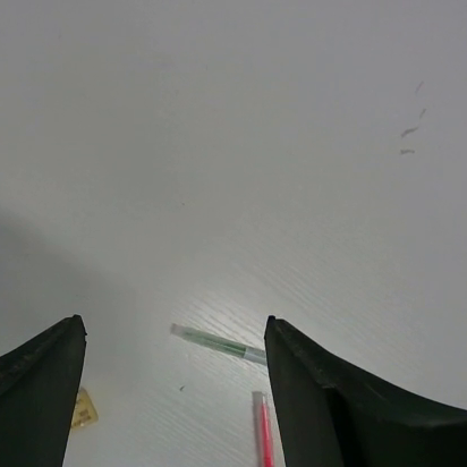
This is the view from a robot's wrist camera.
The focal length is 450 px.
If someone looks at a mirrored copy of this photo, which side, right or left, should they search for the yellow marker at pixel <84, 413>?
right

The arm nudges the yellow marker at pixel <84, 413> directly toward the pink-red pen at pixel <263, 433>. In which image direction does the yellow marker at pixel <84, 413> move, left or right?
right

